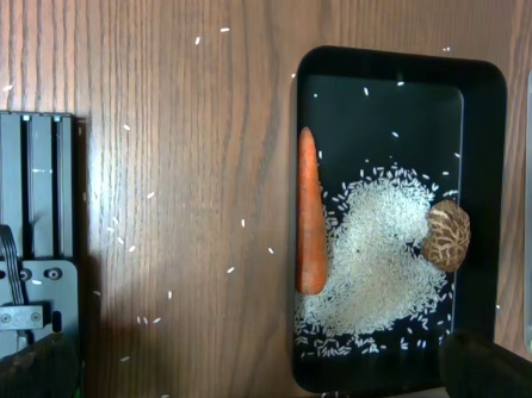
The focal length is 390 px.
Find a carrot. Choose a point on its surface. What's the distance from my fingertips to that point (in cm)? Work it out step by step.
Where the fingertips would meet: pixel (255, 352), depth ≈ 9.5 cm
Carrot: pixel (313, 250), depth ≈ 31.1 cm
Forward = object depth − fingertip depth = 31.1 − 9.5 = 21.6 cm
Right of the fingertips ≈ 4.4 cm
Down from the fingertips ≈ -0.6 cm
Straight-line distance = √(forward² + right² + down²) = √(21.6² + 4.4² + (-0.6)²) = 22.1 cm
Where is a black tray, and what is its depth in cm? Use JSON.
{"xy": [443, 109], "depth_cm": 35.4}
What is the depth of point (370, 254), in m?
0.347
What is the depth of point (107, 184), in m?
0.299
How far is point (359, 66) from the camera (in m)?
0.318
